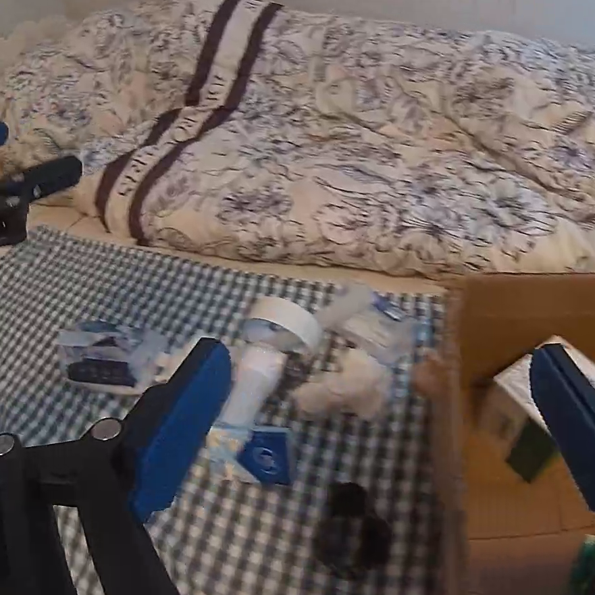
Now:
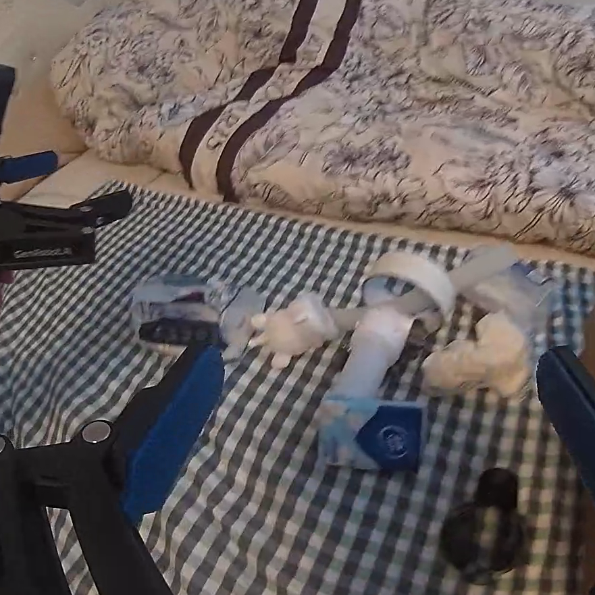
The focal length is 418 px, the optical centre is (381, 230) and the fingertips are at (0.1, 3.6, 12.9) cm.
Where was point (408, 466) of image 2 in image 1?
[281, 481]
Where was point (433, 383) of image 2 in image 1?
[305, 410]
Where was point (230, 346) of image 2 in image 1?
[139, 382]
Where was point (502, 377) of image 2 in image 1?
[362, 404]
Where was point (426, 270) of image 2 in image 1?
[293, 312]
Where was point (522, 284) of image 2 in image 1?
[383, 320]
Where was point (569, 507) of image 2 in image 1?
[425, 515]
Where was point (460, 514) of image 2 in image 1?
[328, 520]
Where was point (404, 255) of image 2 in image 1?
[278, 297]
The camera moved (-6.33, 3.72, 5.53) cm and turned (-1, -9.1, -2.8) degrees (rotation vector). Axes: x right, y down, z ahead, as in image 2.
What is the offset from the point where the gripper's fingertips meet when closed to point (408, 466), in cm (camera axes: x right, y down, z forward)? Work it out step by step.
Same point in image 1: (281, 481)
Lens distortion: too large to triangulate
Depth ≈ 25.6 cm
Right of the camera ≈ 1.9 cm
Down from the camera ≈ 16.3 cm
From the fingertips = (right, down, depth) - fingertips = (1.9, 16.3, 25.6) - (0.1, 3.6, 12.9) = (1.8, 12.7, 12.7) cm
Is that point where the fingertips would close? no
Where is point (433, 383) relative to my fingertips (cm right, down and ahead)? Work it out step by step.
Same point in image 1: (305, 410)
Lens distortion: too large to triangulate
Depth ≈ 31.5 cm
Right of the camera ≈ 4.2 cm
Down from the camera ≈ 12.2 cm
From the fingertips = (right, down, depth) - fingertips = (4.2, 12.2, 31.5) - (0.1, 3.6, 12.9) = (4.1, 8.6, 18.6) cm
Is that point where the fingertips would close? no
